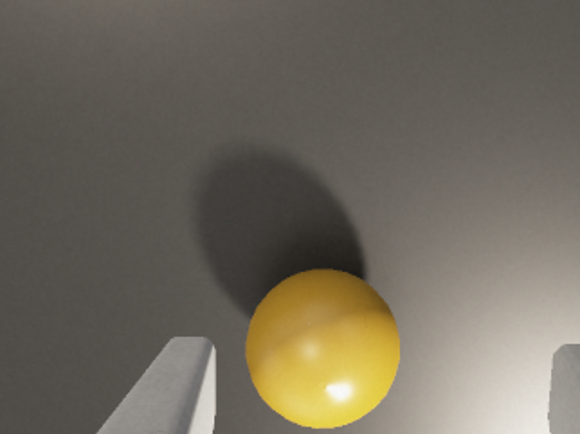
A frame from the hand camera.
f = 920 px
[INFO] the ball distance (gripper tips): 8.7 cm
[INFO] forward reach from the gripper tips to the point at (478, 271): 11.7 cm
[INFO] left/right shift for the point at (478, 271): 3.4 cm right
